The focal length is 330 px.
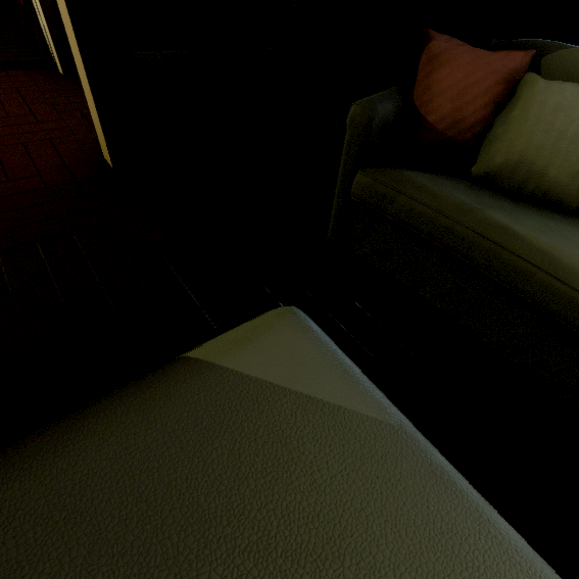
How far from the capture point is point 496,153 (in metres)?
1.19

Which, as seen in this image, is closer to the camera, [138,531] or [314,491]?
[138,531]

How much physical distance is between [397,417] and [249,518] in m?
0.35

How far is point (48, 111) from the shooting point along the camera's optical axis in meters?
2.34

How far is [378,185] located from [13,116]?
2.53 meters

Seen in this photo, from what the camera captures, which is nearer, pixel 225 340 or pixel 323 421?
pixel 323 421

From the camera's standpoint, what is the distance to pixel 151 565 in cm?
48

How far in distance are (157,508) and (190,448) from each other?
98 mm

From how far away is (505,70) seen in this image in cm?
119

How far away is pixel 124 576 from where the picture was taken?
463mm

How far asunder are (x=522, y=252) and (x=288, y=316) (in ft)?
2.51

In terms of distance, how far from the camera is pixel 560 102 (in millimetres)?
1109

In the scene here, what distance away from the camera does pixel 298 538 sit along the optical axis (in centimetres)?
52

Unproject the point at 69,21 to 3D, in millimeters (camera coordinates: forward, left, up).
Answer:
(1437, 953, 1157)

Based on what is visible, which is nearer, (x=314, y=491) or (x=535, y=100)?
(x=314, y=491)

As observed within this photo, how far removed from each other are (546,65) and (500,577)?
1570 mm

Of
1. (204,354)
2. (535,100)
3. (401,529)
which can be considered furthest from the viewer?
(535,100)

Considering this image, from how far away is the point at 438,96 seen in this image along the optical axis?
122 cm

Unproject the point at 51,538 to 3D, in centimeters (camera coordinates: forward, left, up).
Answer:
(48, 36, -37)

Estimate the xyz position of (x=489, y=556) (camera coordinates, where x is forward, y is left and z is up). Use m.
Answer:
(0.53, -0.33, -0.44)

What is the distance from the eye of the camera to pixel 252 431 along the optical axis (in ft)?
2.05

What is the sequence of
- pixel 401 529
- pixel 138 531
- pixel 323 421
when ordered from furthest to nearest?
pixel 323 421 > pixel 401 529 > pixel 138 531

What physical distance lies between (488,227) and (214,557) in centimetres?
114
